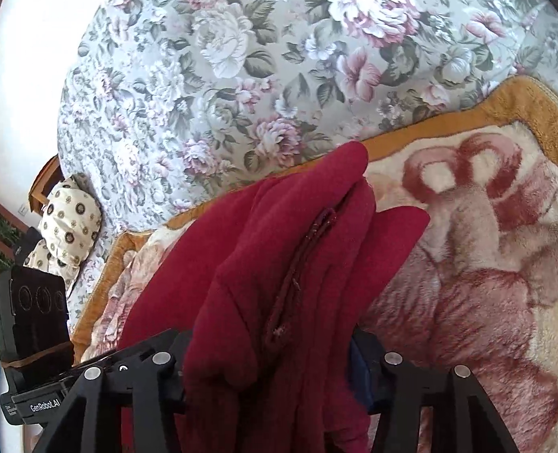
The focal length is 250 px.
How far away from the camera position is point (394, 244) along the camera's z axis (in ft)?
0.397

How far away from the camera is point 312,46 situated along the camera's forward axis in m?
0.259

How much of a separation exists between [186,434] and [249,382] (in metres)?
0.031

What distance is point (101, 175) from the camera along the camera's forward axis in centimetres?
59.7

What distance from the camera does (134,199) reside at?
1.898 ft

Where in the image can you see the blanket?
[489,284]

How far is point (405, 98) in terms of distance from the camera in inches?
10.01

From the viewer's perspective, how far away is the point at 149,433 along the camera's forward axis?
3.9 cm

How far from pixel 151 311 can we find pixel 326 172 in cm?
14.1

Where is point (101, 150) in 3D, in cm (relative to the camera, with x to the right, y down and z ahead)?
(-49.4, -22.7, 53.8)

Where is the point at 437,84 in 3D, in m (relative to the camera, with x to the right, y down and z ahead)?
(0.196, -0.180, 0.221)

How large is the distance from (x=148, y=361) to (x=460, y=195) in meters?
0.236

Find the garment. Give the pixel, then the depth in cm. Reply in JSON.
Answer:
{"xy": [289, 284], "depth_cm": 9.4}

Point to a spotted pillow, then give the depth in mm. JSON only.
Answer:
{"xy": [66, 224], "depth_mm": 539}

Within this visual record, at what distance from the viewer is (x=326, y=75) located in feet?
0.900

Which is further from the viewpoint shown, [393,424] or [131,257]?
[131,257]

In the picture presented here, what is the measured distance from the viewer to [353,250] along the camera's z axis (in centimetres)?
11.0

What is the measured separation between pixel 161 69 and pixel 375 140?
395 mm

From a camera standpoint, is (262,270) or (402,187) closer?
(262,270)

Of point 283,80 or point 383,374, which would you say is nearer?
point 383,374
